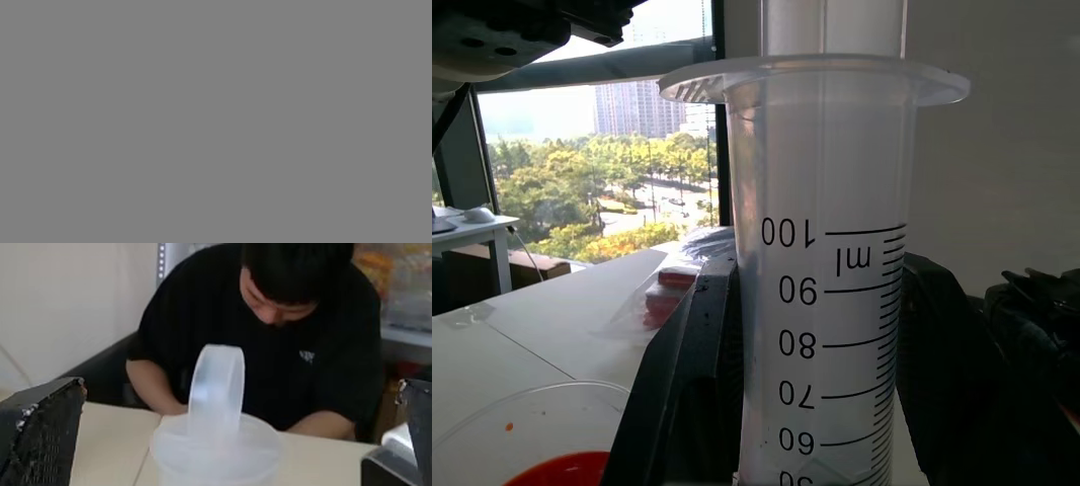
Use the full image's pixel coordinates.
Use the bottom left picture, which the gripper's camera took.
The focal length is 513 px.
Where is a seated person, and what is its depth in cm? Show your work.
Pixel: (300, 328)
Opposite edges: (158, 288), (380, 319)
Span in the image = √((380 - 158)² + (319 - 288)²) = 224 px
Physical span ≈ 44.2 cm
Distance = focal length · physical span / span in the image = 513 · 44.2 / 224 = 101.2 cm
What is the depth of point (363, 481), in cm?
21.0
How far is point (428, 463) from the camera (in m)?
0.09
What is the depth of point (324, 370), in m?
1.00
